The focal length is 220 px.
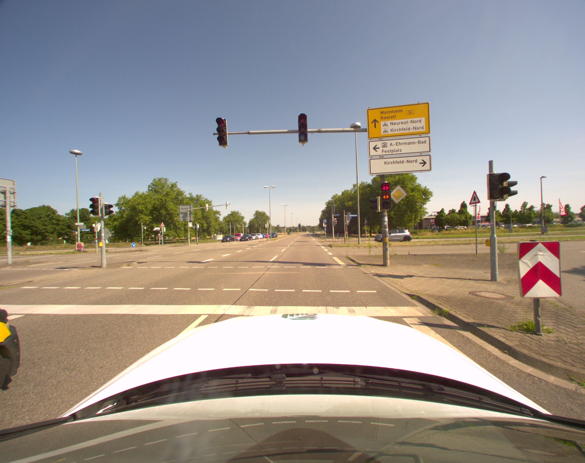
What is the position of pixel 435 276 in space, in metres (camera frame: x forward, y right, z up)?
(7.21, 4.59, -1.50)

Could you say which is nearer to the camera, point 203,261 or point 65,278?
point 65,278

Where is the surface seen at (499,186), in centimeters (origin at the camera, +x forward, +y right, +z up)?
(640, 592, 127)

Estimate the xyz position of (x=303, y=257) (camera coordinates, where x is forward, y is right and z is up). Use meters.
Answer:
(13.01, 0.41, -1.61)

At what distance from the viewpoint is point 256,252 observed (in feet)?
55.9

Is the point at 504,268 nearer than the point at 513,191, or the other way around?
the point at 513,191

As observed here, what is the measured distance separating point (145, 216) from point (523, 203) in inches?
4281

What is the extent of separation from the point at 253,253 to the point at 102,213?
8825 millimetres

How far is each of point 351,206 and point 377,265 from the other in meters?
53.2

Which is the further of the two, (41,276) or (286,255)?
(286,255)

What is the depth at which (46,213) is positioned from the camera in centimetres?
5744

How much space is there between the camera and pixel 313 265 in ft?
32.9

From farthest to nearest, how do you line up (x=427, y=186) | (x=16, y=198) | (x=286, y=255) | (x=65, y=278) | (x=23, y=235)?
1. (x=23, y=235)
2. (x=427, y=186)
3. (x=16, y=198)
4. (x=286, y=255)
5. (x=65, y=278)

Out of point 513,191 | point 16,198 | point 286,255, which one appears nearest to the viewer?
point 513,191

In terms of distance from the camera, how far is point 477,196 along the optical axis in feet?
29.5

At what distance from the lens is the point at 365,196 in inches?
1922

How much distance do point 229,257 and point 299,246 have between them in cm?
916

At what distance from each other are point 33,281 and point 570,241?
3558cm

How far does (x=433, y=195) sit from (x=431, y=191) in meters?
1.62

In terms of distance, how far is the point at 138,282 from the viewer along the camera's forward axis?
22.5ft

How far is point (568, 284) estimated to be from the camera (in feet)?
19.7

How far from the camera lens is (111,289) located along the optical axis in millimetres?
6145

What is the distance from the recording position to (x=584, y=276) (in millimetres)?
6913
